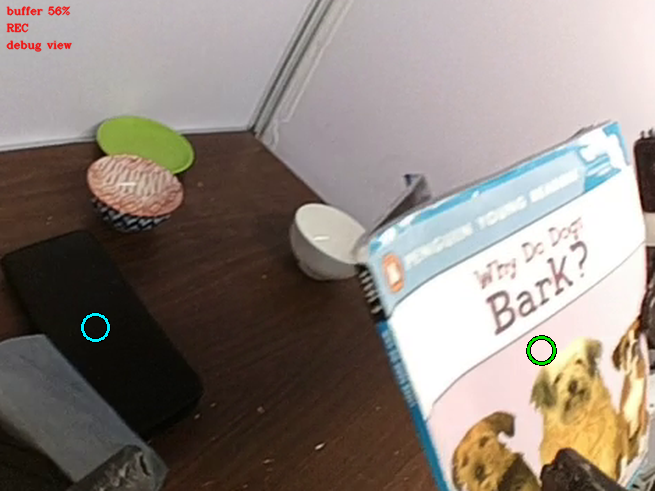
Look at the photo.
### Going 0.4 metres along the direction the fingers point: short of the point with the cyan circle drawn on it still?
Nope.

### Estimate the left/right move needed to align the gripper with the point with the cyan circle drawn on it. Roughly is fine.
Left by 0.22 metres.

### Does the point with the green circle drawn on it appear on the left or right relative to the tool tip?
Right.

